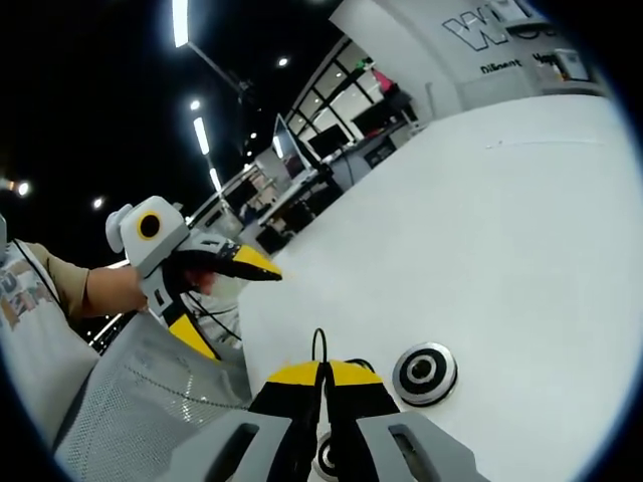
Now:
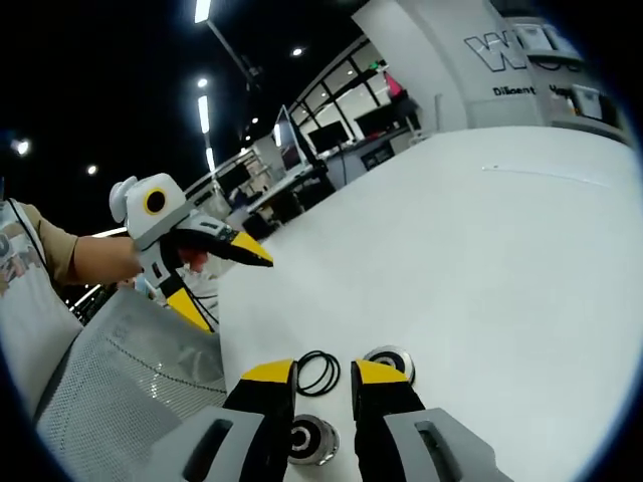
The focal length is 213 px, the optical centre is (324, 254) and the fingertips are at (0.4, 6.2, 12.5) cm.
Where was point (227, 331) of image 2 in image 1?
[251, 347]
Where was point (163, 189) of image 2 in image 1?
[155, 212]
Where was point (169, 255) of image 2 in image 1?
[173, 280]
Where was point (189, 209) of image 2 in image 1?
[188, 229]
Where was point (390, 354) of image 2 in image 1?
[429, 352]
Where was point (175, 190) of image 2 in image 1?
[169, 211]
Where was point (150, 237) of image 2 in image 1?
[150, 263]
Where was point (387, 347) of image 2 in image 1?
[426, 344]
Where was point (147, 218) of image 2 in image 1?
[143, 244]
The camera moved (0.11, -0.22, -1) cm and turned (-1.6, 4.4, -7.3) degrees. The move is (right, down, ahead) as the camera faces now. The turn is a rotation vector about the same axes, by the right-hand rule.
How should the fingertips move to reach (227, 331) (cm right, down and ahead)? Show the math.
Match in image 1: (251, 347)
Lens distortion: too large to triangulate
Depth by eye ≈ 29.5 cm
Right of the camera ≈ -15.2 cm
Down from the camera ≈ 12.2 cm
From the fingertips = (right, down, depth) − fingertips = (-15.2, 12.2, 29.5) − (0.4, 6.2, 12.5) = (-15.6, 6.0, 17.0) cm
If I closed now, would that point be between the fingertips? no
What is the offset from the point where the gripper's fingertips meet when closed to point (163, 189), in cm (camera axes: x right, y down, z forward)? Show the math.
Match in image 1: (155, 212)
Lens distortion: too large to triangulate
Depth by eye ≈ 17.0 cm
Right of the camera ≈ -17.1 cm
Down from the camera ≈ -6.9 cm
From the fingertips = (right, down, depth) − fingertips = (-17.1, -6.9, 17.0) − (0.4, 6.2, 12.5) = (-17.5, -13.1, 4.5) cm
If I closed now, would that point be between the fingertips? no
